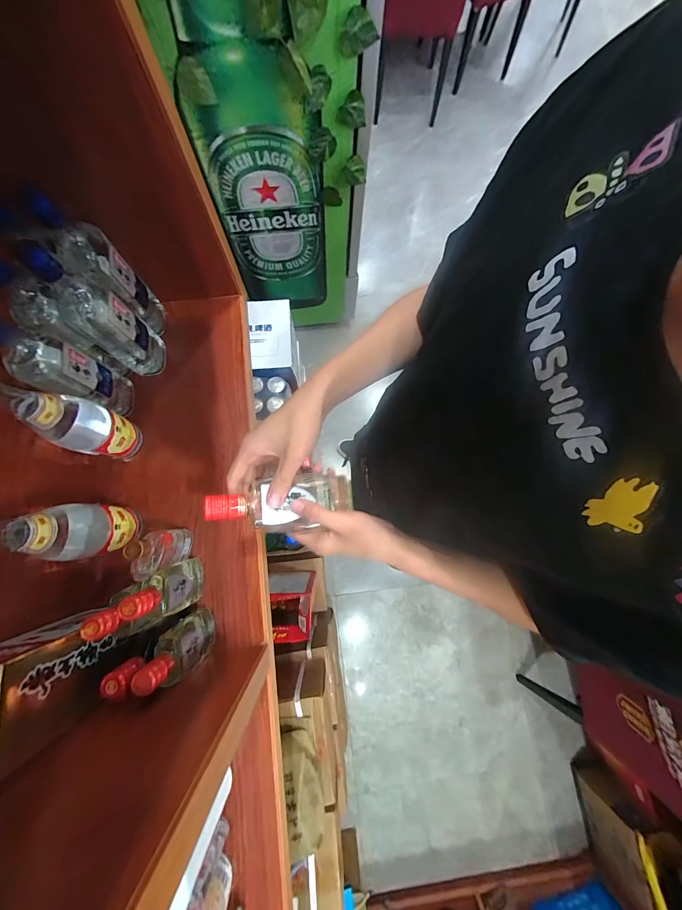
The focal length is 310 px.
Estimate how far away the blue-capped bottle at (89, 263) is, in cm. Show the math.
Edge pixels: (32, 192), (161, 334)
Real size: about 29.6 cm
Apparent size = sqrt((161 - 32)^2 + (334 - 192)^2) = 192 px
Distance = focal length * real size / apparent size = 310 * 29.6 / 192 = 47.8 cm
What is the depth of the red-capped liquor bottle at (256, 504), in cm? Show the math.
Edge pixels: (204, 516), (351, 492)
Real size: about 16.7 cm
Apparent size = sqrt((351 - 204)^2 + (516 - 492)^2) = 149 px
Distance = focal length * real size / apparent size = 310 * 16.7 / 149 = 34.7 cm
